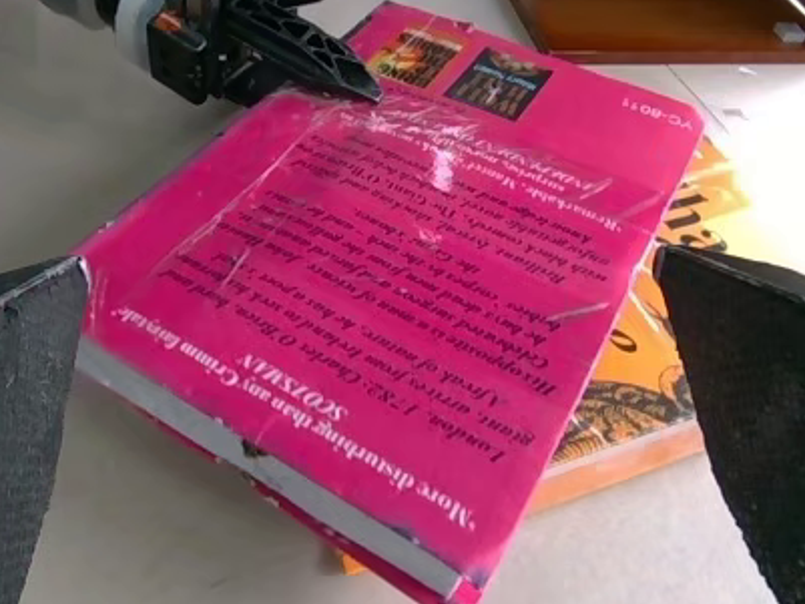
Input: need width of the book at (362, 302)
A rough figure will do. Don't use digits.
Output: Six inches.
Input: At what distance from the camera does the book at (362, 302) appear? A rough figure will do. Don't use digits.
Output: Nine inches.
